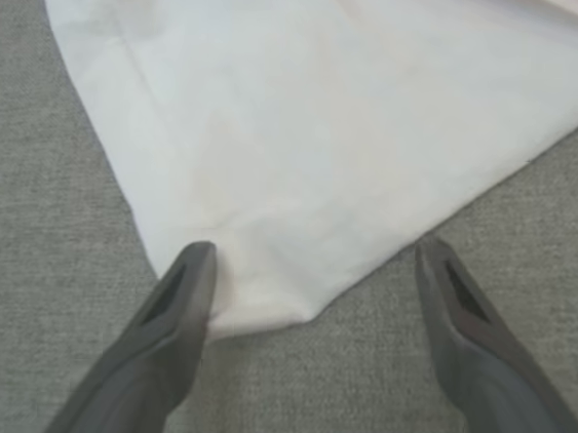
[INFO] the surface at x=29, y=185 camera distance: 0.137 m
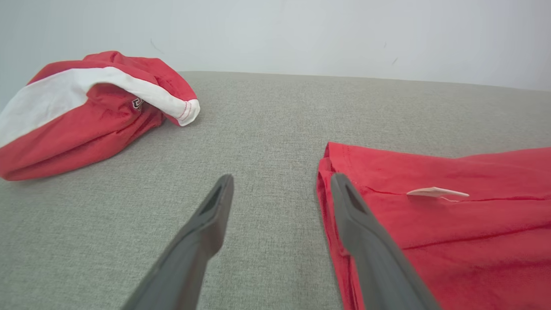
[INFO] the surface at x=248, y=254 camera distance: 0.172 m
